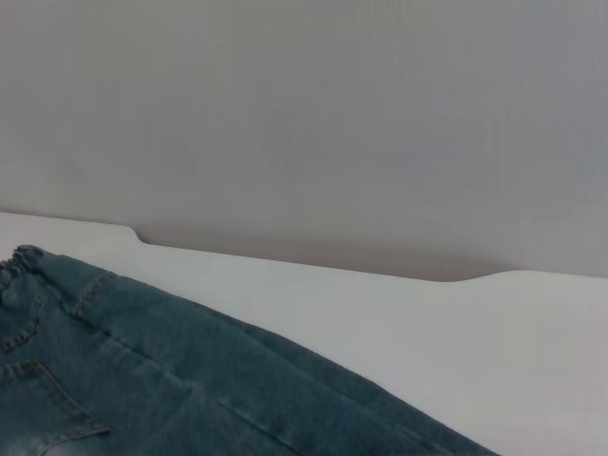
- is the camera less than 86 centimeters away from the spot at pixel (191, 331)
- yes
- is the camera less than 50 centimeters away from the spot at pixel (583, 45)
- yes
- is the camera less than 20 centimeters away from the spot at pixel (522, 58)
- no
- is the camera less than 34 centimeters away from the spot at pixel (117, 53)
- no
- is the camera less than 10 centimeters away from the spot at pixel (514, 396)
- no
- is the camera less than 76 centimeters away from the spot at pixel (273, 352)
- yes
